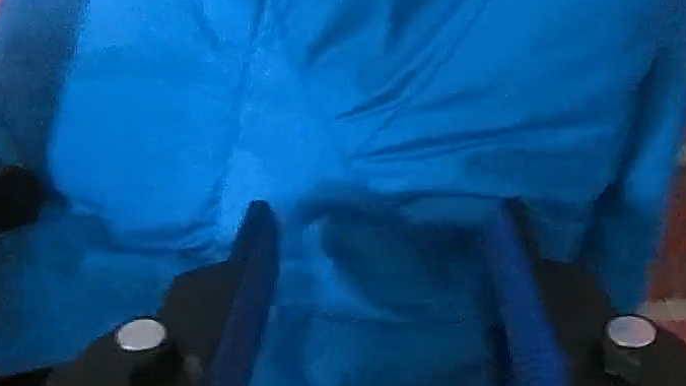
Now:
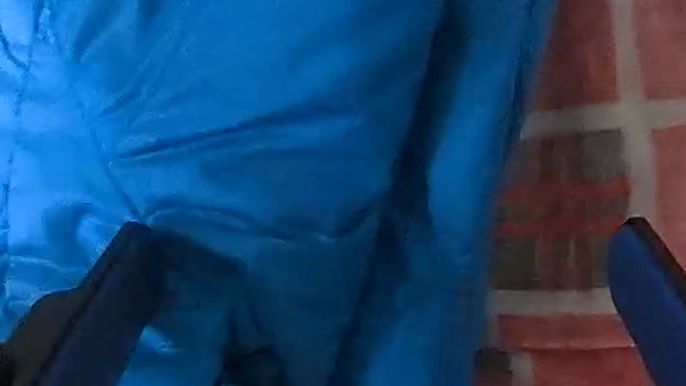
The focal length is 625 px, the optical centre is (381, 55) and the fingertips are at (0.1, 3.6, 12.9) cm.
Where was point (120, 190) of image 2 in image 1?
[363, 185]
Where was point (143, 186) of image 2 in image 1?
[395, 180]
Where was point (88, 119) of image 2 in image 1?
[327, 117]
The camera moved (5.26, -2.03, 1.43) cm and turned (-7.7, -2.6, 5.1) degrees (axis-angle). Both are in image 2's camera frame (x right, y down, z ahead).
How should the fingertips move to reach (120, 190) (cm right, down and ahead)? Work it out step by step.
Match in image 1: (363, 185)
Lens distortion: too large to triangulate
Depth ~ 11.9 cm
Right of the camera ~ -5.4 cm
Down from the camera ~ 2.8 cm
From the fingertips = (right, down, depth) - fingertips = (-5.4, 2.8, 11.9) - (0.1, 3.6, 12.9) = (-5.5, -0.8, -1.0) cm
Between the fingers? no
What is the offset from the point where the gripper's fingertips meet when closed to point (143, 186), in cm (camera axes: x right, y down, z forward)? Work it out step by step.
Match in image 1: (395, 180)
Lens distortion: large, but it has little effect on this depth
Without the rotation = (395, 180) rotated by (7.7, 2.6, -5.1) degrees = (430, 92)
Shift in x = 430 - 143 = 287 px
Pixels from centre = 430 - 381 = 49 px
Depth = (focal length * move right - pixels from centre * move ahead) / shift = (625 * 5.26 - 49 * 1.43) / 287 = (3287.5 - 70.07) / 287 = 3217.43 / 287 = 11.2 cm
Right of the camera ~ -4.6 cm
Down from the camera ~ 2.5 cm
From the fingertips = (right, down, depth) - fingertips = (-4.6, 2.5, 11.2) - (0.1, 3.6, 12.9) = (-4.7, -1.1, -1.7) cm
Between the fingers? maybe
